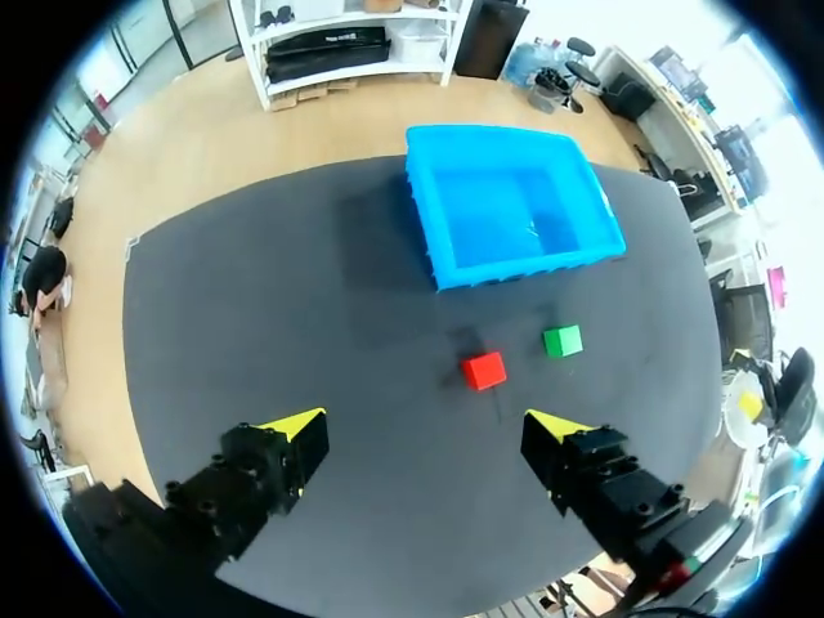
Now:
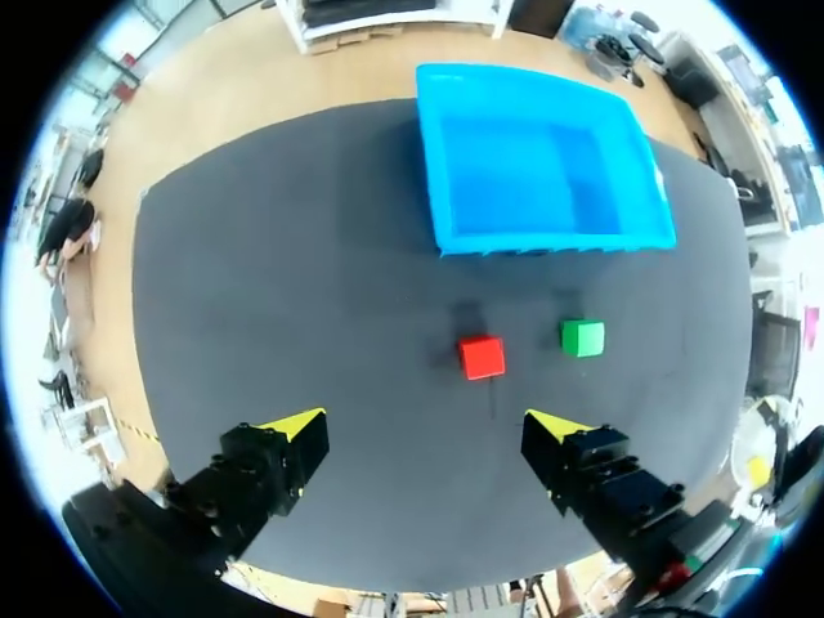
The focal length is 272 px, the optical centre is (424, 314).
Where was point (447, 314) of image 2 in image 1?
[448, 339]
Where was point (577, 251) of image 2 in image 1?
[547, 272]
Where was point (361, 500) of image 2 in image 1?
[390, 526]
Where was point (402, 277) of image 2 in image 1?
[405, 312]
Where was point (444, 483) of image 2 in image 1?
[467, 494]
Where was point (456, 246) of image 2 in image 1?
[453, 279]
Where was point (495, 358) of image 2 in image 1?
[497, 368]
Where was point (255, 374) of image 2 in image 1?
[273, 415]
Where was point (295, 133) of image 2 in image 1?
[291, 187]
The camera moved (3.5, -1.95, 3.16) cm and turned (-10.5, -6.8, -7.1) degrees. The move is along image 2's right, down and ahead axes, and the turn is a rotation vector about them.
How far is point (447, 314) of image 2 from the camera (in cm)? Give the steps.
Match in image 1: (448, 339)
Lens distortion: small
Corrected for the turn = (448, 339) rotated by (10.5, 6.8, 7.1) degrees = (481, 294)
Parallax in x = 481 − 447 = 34 px
Pixels from centre = 481 − 424 = 57 px
Depth = (focal length × move right − pixels from centre × move ahead) / parallax = (272 × 3.5 − 57 × 3.16) / 34 = (952 − 180.12) / 34 = 771.88 / 34 = 22.7 cm
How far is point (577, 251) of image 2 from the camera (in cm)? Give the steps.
Match in image 1: (547, 272)
Lens distortion: too large to triangulate
Estimated depth ≈ 23.0 cm
